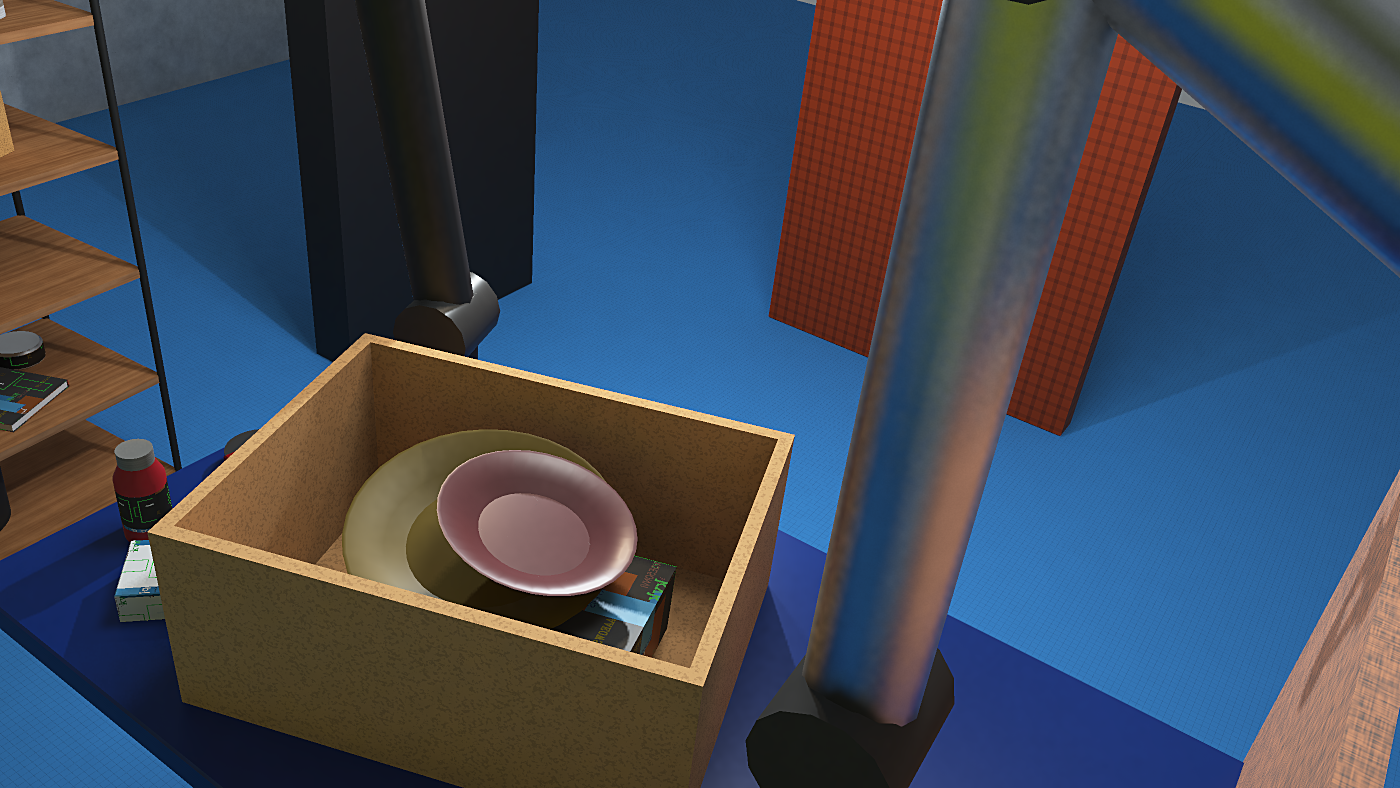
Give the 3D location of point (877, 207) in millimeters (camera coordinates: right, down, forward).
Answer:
(399, -419, 2589)

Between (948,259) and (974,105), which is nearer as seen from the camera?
(974,105)

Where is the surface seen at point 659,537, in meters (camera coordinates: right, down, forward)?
(-0.037, 0.132, 1.058)

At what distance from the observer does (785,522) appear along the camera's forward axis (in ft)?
7.26

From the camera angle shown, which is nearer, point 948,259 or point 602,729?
point 948,259

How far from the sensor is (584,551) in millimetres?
902

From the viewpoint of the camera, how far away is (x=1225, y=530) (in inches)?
91.91

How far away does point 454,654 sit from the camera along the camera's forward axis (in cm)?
77.6

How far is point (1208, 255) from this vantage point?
350.4cm

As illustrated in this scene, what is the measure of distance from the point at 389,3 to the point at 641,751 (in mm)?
637

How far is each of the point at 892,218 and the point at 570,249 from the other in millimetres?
938

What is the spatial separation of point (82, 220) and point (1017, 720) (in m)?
2.82

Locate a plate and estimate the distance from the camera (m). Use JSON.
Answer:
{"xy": [537, 523], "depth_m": 0.910}

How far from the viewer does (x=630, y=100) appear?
4.15 metres

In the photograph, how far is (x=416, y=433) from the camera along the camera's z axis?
1.07 meters

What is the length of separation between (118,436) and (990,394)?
6.887 ft

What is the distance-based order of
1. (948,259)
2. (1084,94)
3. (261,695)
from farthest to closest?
(261,695), (948,259), (1084,94)

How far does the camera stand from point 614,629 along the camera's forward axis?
2.860ft
